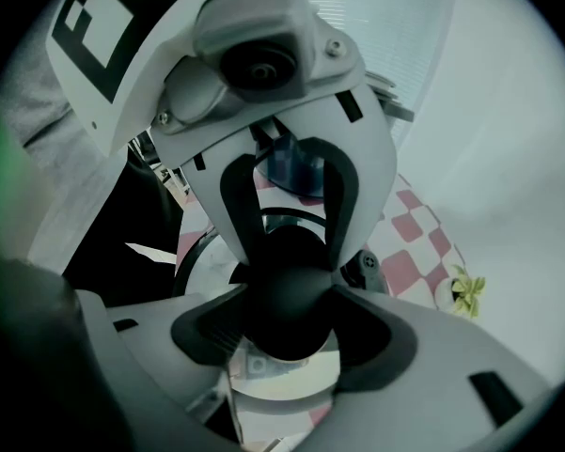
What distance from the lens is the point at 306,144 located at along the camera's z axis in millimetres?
68

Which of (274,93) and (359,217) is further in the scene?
(359,217)

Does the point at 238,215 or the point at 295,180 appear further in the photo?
the point at 295,180

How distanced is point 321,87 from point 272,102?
0.02m

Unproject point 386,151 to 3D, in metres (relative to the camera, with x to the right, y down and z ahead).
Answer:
(0.055, -0.039, 0.058)

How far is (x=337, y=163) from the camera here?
7.1cm

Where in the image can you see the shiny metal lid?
(279,375)

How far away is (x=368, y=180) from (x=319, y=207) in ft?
0.64

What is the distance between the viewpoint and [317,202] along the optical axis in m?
0.27

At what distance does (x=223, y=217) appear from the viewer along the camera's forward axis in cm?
10.3

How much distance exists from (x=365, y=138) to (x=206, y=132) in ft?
0.28

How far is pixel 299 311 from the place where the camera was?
74 millimetres

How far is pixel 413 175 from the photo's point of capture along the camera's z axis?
43.1 cm

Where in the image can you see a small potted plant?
(466, 294)

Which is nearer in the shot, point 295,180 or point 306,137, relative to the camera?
point 306,137

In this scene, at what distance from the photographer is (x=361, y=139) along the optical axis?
58 millimetres

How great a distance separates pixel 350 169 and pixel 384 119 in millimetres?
32

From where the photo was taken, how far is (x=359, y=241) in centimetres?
9.6

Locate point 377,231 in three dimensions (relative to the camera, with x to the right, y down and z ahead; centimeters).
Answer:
(17.8, 1.2, 23.6)
